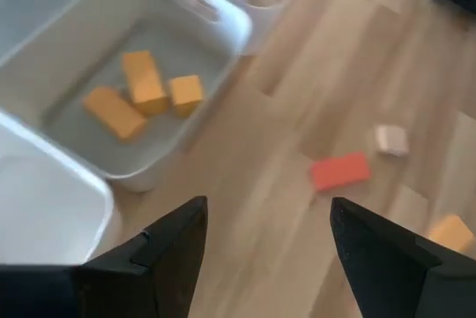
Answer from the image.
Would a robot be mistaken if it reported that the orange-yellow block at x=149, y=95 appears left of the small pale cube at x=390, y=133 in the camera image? no
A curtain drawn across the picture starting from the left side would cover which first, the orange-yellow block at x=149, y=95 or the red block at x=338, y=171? the orange-yellow block
